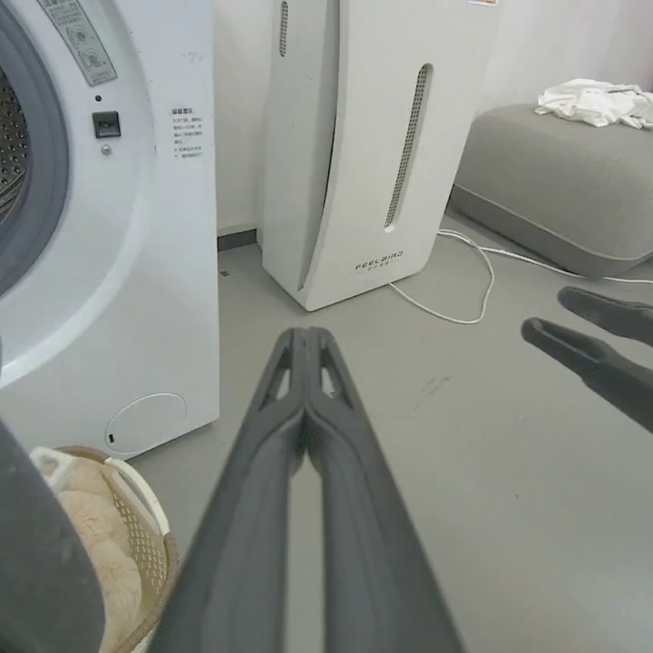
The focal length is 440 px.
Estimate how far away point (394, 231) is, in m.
0.969
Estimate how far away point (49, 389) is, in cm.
49.1
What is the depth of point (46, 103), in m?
0.361
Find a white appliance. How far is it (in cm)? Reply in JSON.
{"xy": [381, 60], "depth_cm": 68.6}
